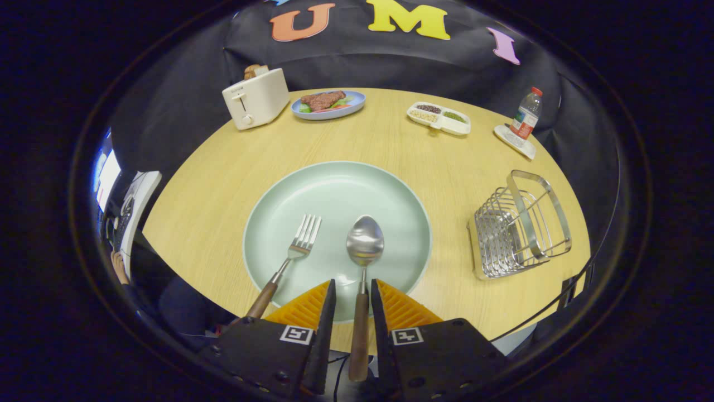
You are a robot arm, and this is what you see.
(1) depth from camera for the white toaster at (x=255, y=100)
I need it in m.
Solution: about 0.292 meters
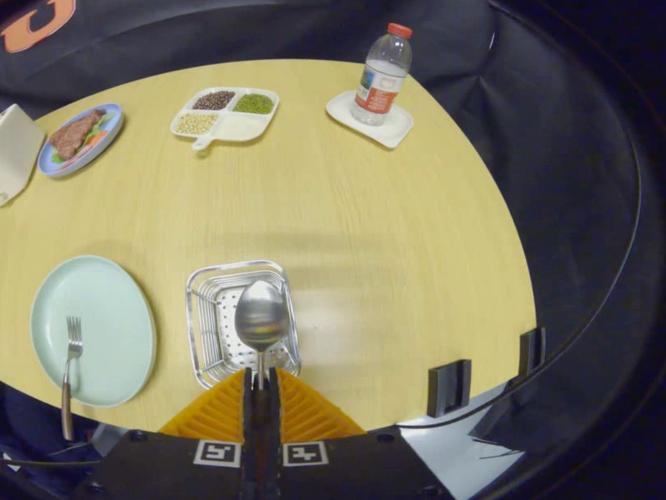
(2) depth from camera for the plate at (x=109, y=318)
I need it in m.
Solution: about 0.210 meters
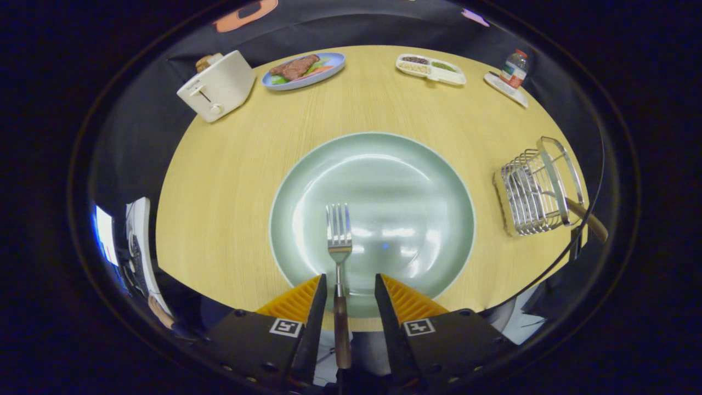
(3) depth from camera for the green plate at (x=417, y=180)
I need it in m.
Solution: about 0.180 meters
